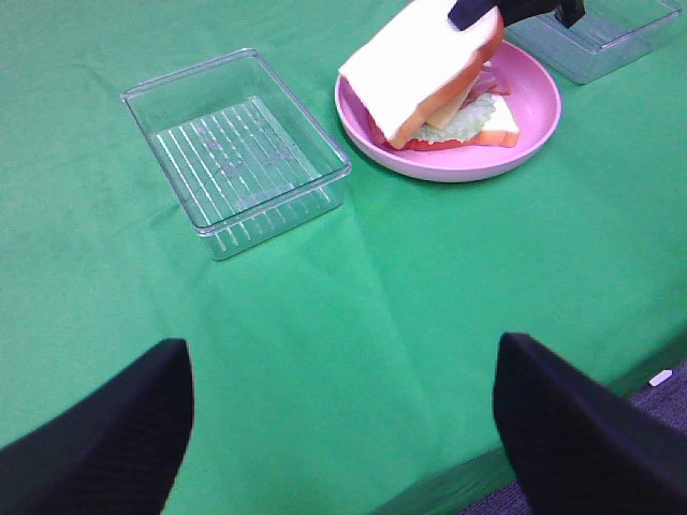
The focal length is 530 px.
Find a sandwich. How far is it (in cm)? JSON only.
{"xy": [423, 79], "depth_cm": 43.9}
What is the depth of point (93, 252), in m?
0.434
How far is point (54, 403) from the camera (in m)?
0.359
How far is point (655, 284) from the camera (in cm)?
40.9
